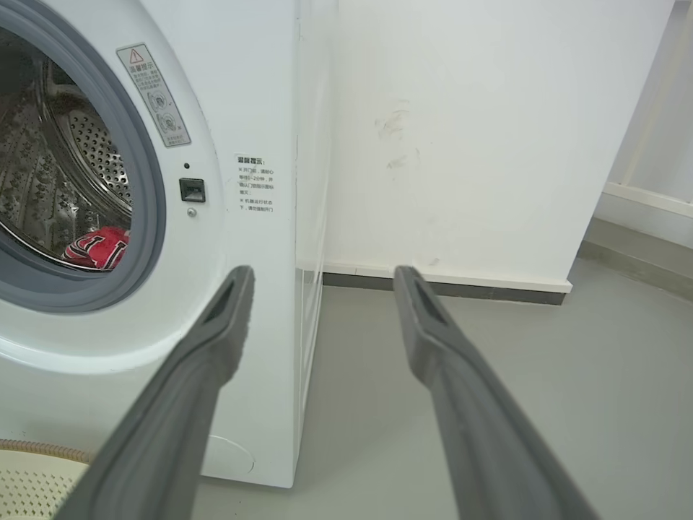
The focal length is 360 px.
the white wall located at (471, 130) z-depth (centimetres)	84.7
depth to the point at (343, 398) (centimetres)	71.4
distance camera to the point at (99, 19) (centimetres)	25.2
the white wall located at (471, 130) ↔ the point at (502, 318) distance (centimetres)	49.4
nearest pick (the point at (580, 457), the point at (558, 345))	point at (580, 457)
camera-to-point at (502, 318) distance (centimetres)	98.2
